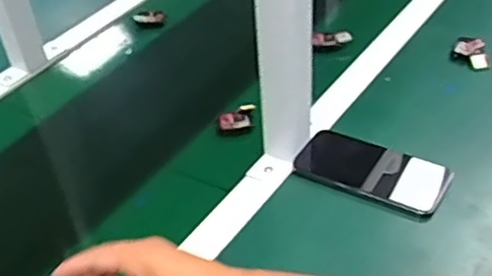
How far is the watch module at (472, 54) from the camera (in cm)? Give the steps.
Opposite edges: (451, 55), (487, 55)
Actual span ≈ 4.8 cm
Span in the image = 487 − 451 = 36 px
Focal length ≈ 610 px
Distance from the camera = focal length × actual span ÷ span in the image = 610 × 4.8 ÷ 36 = 81.3 cm
